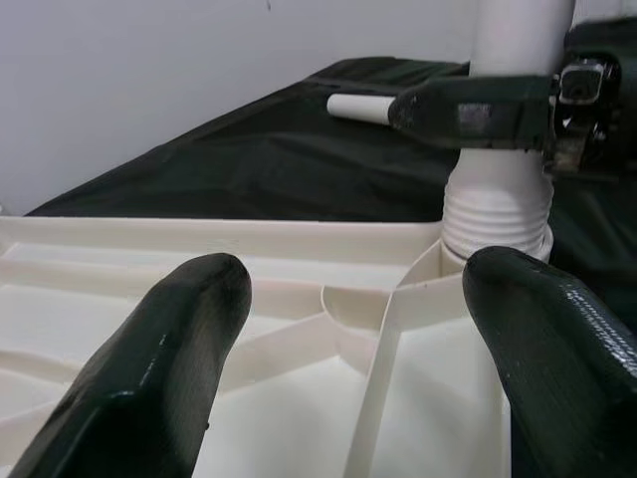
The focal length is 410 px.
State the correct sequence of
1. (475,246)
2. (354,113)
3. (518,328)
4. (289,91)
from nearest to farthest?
(518,328), (475,246), (354,113), (289,91)

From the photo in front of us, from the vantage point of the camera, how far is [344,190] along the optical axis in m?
0.335

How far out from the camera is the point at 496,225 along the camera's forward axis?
7.36 inches

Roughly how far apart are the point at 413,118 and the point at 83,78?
398 mm

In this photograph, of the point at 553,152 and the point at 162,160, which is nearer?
the point at 553,152

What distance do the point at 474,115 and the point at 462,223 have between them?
0.059m

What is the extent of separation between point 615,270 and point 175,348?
0.235 meters

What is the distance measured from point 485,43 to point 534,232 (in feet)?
0.286

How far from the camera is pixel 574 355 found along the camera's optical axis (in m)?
0.063

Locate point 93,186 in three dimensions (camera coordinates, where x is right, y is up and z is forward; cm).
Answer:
(-24.3, 5.3, 43.8)

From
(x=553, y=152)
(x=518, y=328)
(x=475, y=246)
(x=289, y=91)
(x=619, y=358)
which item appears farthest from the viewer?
(x=289, y=91)

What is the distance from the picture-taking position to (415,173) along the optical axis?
12.98 inches

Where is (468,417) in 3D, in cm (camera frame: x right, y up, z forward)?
(5.8, -7.0, 15.8)

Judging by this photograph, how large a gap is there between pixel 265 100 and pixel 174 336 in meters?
0.541

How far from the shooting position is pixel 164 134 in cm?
49.4

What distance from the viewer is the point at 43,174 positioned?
1.397 ft

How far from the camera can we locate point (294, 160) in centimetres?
39.5

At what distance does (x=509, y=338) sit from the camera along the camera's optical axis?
0.271ft

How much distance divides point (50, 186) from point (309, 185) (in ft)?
0.946

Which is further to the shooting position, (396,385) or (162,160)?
(162,160)

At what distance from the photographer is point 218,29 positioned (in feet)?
1.642

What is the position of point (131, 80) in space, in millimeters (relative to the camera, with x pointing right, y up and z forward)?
(-208, 173, 452)

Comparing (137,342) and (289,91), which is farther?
(289,91)
